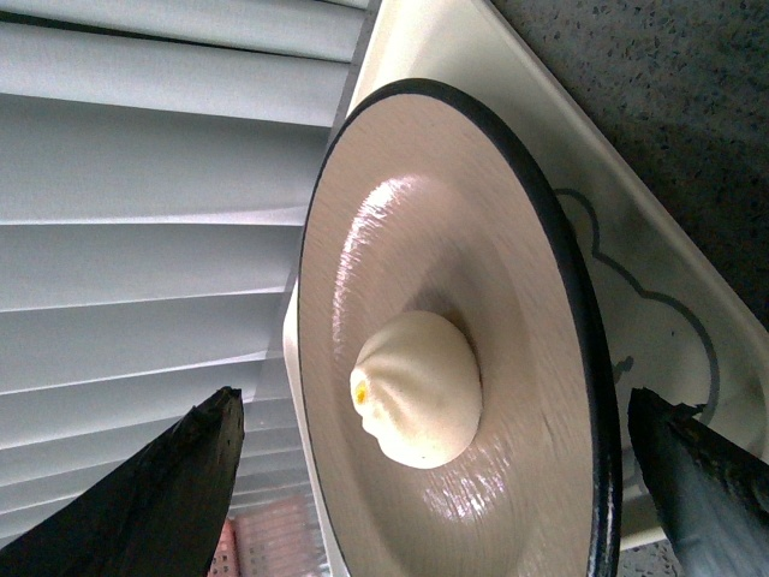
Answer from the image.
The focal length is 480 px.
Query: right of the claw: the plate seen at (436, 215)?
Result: yes
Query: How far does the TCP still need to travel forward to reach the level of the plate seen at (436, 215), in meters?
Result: 0.092m
